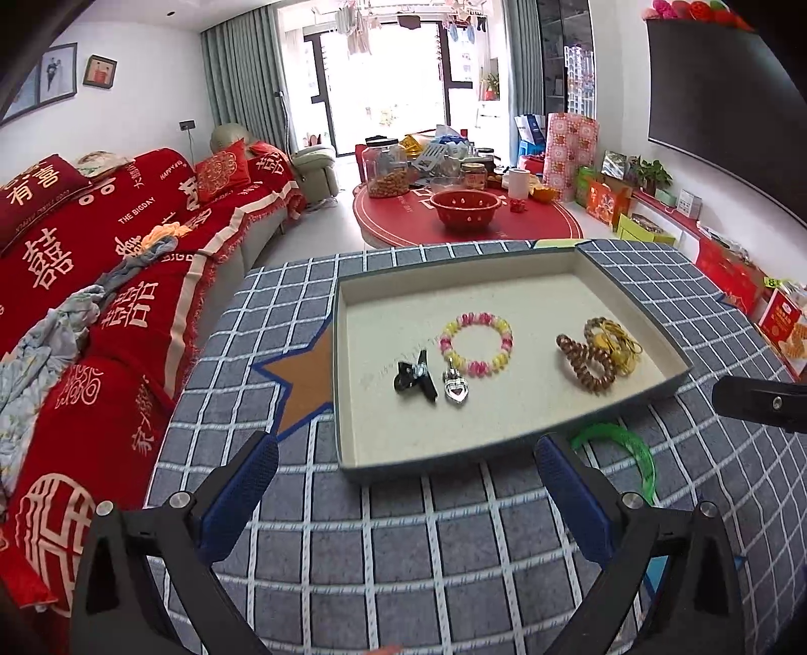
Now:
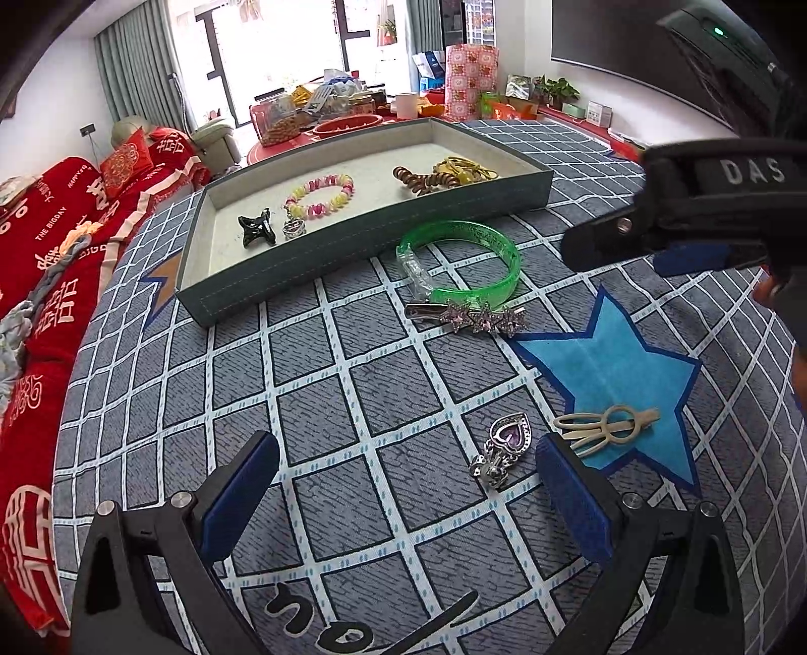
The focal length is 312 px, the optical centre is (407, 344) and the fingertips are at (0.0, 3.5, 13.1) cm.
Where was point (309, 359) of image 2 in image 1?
[477, 558]
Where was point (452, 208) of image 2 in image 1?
[612, 408]
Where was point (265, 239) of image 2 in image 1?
[422, 390]
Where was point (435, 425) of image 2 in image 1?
[566, 619]
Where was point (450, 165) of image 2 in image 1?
[605, 334]
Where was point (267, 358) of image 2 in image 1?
[435, 547]
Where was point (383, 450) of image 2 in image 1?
[528, 637]
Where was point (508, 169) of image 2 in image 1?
[652, 347]
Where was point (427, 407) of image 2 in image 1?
[565, 607]
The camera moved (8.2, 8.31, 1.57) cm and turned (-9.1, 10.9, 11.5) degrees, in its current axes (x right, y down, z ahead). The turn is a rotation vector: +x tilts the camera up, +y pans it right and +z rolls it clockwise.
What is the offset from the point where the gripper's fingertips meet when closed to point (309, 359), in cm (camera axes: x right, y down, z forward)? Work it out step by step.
Same point in image 1: (477, 558)
Lens distortion: too large to triangulate
Estimated depth ≈ 15.5 cm
Right of the camera = (x - centre x) · depth / focal length = (309 - 407) · 15.5 / 312 = -4.9 cm
Down from the camera = (y - centre y) · depth / focal length = (359 - 344) · 15.5 / 312 = 0.7 cm
Offset = (right, down, depth) - fingertips = (-4.9, 0.7, 15.5) - (0.0, 3.5, 13.1) = (-4.9, -2.8, 2.4) cm
Between the fingers? no
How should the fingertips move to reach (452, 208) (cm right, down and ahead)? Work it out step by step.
Same point in image 1: (612, 408)
Lens distortion: too large to triangulate
Estimated depth ≈ 19.5 cm
Right of the camera ≈ 3.0 cm
Down from the camera ≈ -9.2 cm
Offset = (right, down, depth) - fingertips = (3.0, -9.2, 19.5) - (0.0, 3.5, 13.1) = (3.0, -12.7, 6.4) cm
Between the fingers? no
